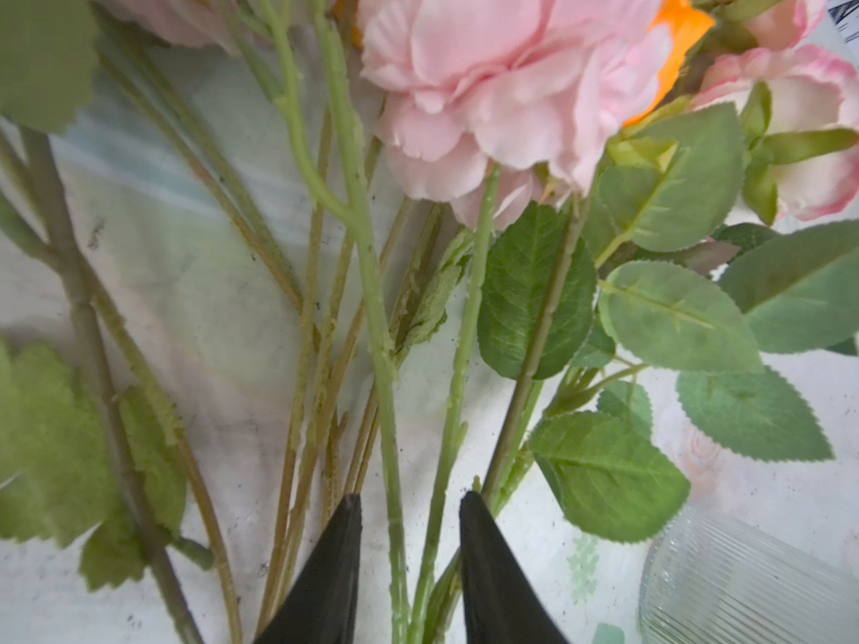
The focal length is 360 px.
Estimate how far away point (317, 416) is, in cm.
11.7
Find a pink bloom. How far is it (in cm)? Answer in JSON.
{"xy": [495, 83], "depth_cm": 7.3}
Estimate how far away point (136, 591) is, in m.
0.10
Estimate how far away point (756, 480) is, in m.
0.25
